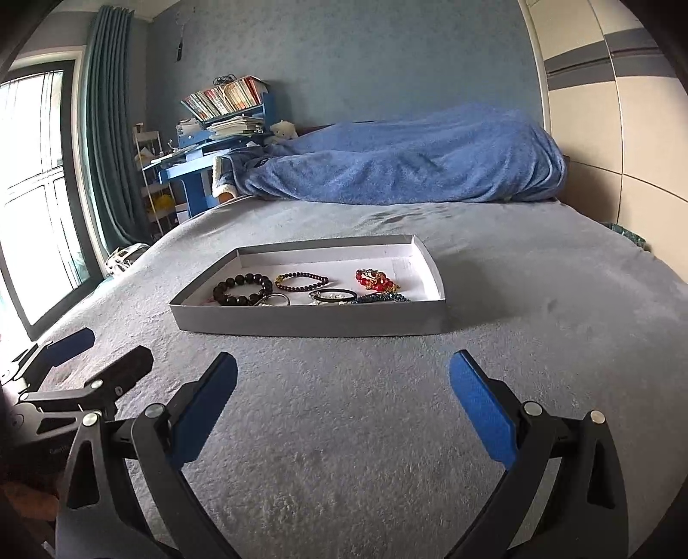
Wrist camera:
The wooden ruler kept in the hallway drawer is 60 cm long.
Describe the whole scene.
A bedroom is seen from a gripper camera above a bed with a grey cover, where a shallow box holds several bracelets. A blue blanket is heaped at the far end of the bed, and a blue desk with books stands in the corner. A bright glass door and a long curtain are on the left.

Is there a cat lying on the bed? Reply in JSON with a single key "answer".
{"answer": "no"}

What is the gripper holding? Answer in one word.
Nothing

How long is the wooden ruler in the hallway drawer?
The wooden ruler is 60 cm long.

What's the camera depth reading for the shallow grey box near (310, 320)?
23.7 cm

